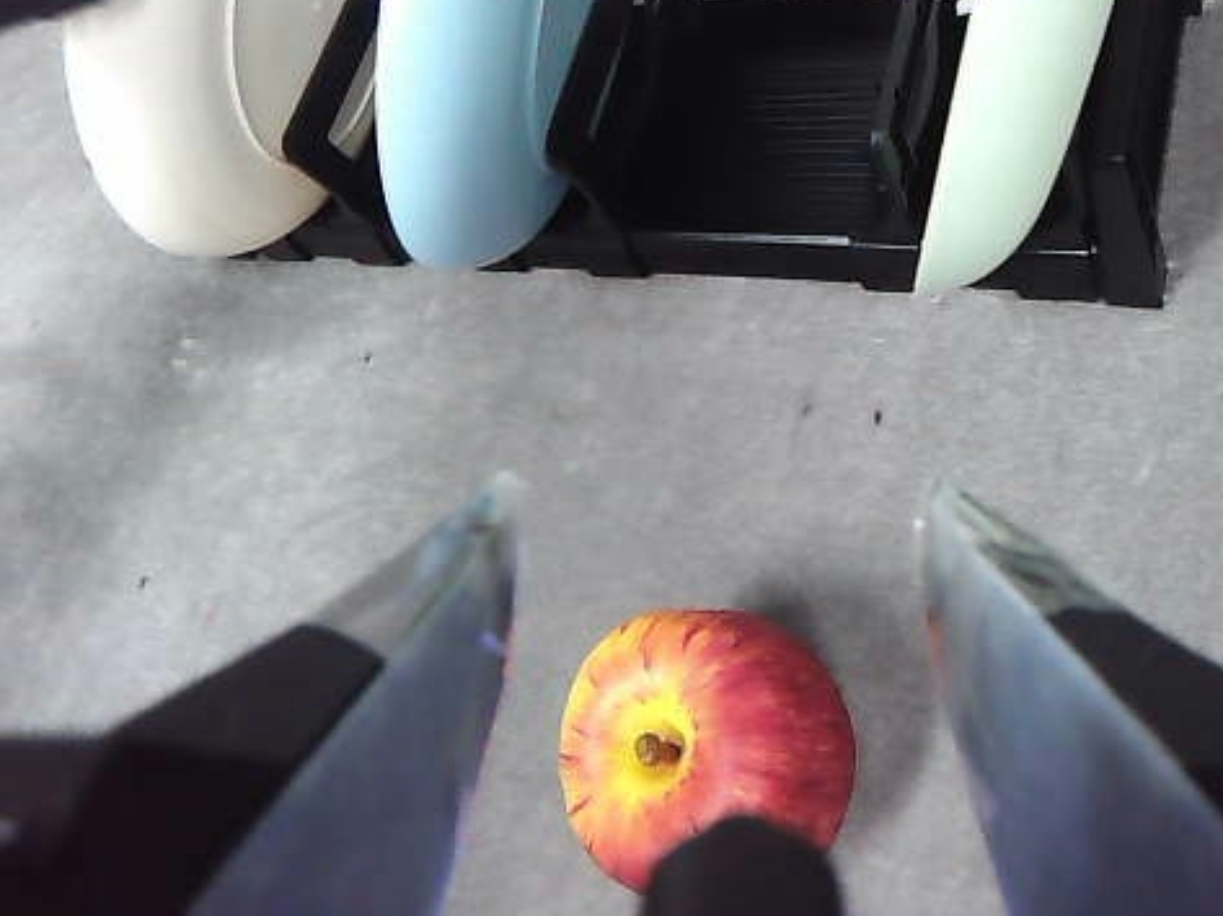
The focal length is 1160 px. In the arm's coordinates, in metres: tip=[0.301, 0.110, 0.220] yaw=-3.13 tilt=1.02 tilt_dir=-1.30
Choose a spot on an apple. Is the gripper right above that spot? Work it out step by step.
Apple: at (707, 736)
Where the gripper would land: (1027, 829)
Offset right in the image ~ -0.062 m
Offset up in the image ~ 0.013 m
Image right, in the arm's axes = (cos(yaw), sin(yaw)) = (cos(-3.13), sin(-3.13)) = (-1.000, -0.012)
Image up, in the arm's axes = (-sin(yaw), cos(yaw)) = (0.012, -1.000)
Move = offset right * image right + offset up * image up = -0.062 * (-1.000, -0.012) + 0.013 * (0.012, -1.000) = (0.062, -0.012) m
New position = tip + move = (0.301, 0.110) + (0.062, -0.012) = (0.363, 0.098) m
Distance to move = sqrt(0.062**2 + (-0.012)**2) = 0.063 m
Lined up (within 0.02 m)? 0.063 >= 0.02, so no
